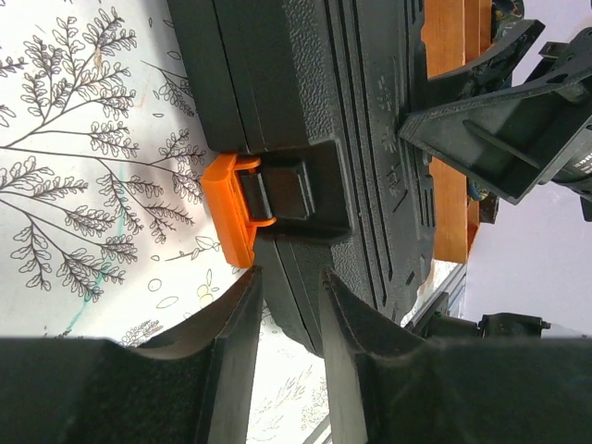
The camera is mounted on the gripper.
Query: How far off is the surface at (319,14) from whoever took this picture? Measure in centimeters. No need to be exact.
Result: 12cm.
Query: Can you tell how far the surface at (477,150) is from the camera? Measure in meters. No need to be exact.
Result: 0.20m.
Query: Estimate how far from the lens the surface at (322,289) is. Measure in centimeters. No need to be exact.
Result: 12cm.
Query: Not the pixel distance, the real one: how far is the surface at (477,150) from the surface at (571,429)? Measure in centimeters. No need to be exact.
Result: 20cm.
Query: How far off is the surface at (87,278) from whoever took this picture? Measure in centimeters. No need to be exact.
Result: 13cm.
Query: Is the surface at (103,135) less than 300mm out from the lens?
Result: Yep.
